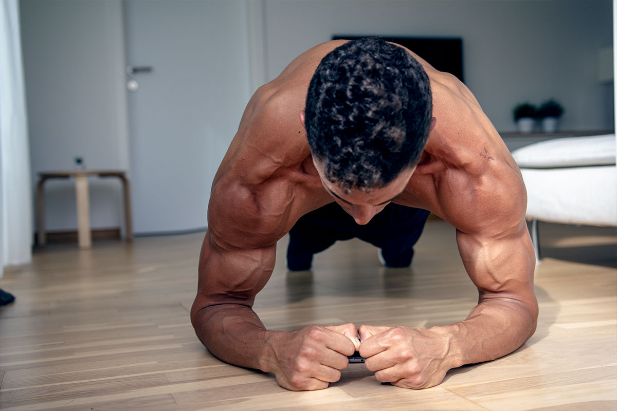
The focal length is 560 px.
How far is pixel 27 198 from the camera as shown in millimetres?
2670

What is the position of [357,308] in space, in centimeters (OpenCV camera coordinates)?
(12, 26, 138)

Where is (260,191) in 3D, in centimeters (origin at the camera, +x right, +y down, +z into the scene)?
(-8, -2, 95)

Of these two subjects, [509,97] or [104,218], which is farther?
[509,97]

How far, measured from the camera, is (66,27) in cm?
398

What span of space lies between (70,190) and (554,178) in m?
3.36

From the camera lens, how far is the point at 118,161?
4.12 m

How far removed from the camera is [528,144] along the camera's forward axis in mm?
5086

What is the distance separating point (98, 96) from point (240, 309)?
139 inches

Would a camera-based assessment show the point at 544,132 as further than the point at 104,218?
Yes

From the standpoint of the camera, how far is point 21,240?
249cm

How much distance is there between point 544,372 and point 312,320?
1.79 feet

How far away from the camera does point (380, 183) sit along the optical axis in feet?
2.10

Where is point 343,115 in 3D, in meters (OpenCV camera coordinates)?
(0.04, -0.10, 0.61)

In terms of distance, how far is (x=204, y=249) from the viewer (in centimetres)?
104

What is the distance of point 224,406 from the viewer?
74 cm

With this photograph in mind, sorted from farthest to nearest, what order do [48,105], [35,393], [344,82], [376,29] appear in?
[376,29]
[48,105]
[35,393]
[344,82]

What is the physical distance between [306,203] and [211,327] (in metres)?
0.28

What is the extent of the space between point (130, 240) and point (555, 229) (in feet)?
9.02

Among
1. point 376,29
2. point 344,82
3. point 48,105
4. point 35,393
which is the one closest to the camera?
point 344,82

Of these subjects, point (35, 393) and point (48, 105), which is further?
point (48, 105)

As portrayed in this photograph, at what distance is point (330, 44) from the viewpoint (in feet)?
3.51

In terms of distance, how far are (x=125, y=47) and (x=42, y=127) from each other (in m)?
0.83
